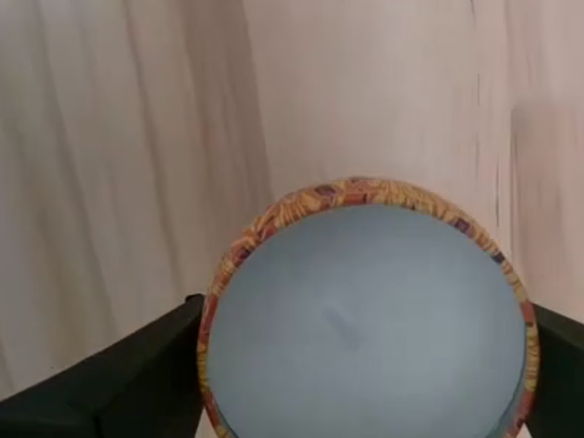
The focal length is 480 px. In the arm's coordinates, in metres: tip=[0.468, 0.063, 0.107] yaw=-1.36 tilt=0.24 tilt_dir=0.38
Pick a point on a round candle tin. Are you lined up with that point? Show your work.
Round candle tin: at (366, 335)
Going straight down, the gripper lands at: (360, 320)
Gap right in the image ≈ 0.000 m
Gap up in the image ≈ 0.003 m
Image right, in the arm's axes = (cos(yaw), sin(yaw)) = (cos(-1.36), sin(-1.36)) = (0.209, -0.978)
Image up, in the arm's axes = (-sin(yaw), cos(yaw)) = (0.978, 0.209)
Move = gap right × image right + gap up × image up = 0.000 × (0.209, -0.978) + 0.003 × (0.978, 0.209) = (0.003, 0.001) m
New position = tip + move = (0.468, 0.063) + (0.003, 0.001) = (0.471, 0.064) m
Length of the move = √(0.003² + 0.001²) = 0.003 m
Lined up (within 0.02 m)? 0.003 < 0.02, so yes
